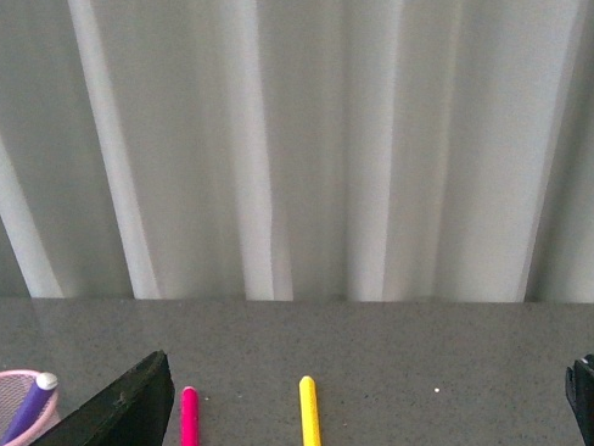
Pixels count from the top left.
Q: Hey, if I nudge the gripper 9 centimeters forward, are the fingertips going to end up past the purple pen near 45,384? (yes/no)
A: no
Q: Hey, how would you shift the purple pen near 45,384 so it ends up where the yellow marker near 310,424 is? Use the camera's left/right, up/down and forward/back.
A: right 20.3 centimeters, down 5.9 centimeters and forward 8.5 centimeters
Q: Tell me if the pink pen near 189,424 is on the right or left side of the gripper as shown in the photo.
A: left
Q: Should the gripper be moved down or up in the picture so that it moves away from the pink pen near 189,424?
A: up
